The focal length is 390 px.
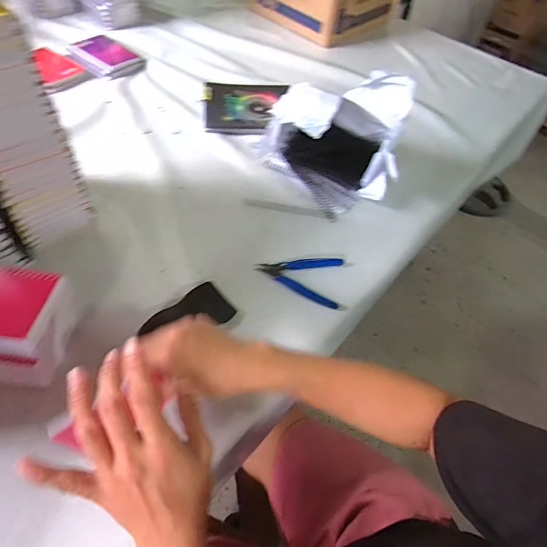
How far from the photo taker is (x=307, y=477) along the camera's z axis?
0.514 meters

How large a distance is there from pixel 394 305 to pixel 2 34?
1.308 meters

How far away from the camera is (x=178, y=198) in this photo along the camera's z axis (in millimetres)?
615

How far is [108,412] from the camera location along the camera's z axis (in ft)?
0.873

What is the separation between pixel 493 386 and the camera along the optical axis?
4.393 feet

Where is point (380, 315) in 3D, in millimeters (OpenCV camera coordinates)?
(384, 150, 1377)

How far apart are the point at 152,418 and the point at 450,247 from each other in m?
1.603

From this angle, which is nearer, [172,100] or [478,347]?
[172,100]

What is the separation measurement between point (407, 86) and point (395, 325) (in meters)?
0.998

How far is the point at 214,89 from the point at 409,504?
0.773m

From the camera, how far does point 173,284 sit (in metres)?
0.520

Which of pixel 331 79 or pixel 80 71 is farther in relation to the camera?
pixel 331 79

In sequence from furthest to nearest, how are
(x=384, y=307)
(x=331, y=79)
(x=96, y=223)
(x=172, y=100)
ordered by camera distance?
(x=384, y=307)
(x=331, y=79)
(x=172, y=100)
(x=96, y=223)

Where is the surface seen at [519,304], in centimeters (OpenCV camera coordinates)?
(100.2, 12.8, 157.1)

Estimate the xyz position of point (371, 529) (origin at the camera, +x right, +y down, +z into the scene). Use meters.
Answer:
(0.119, 0.311, 0.468)

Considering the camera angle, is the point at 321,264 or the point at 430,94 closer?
the point at 321,264

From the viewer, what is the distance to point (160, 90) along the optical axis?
2.530 feet

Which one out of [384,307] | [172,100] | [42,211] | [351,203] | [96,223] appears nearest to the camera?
[42,211]

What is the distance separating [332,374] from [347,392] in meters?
0.020

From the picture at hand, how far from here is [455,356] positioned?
4.546 feet

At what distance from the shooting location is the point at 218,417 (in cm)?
40.7

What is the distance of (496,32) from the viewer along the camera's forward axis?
1897 mm

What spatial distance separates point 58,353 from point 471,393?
1323 mm
